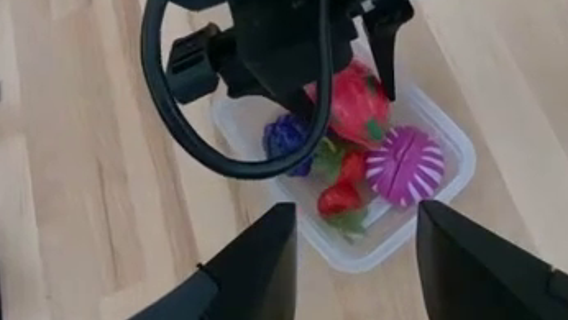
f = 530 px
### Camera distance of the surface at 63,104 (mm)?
501mm

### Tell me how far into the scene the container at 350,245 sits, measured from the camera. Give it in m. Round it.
0.38m

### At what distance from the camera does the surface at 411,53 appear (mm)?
415mm

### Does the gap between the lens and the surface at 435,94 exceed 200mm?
Yep

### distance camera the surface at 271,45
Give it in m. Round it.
0.25m

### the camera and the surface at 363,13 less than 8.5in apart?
Nope

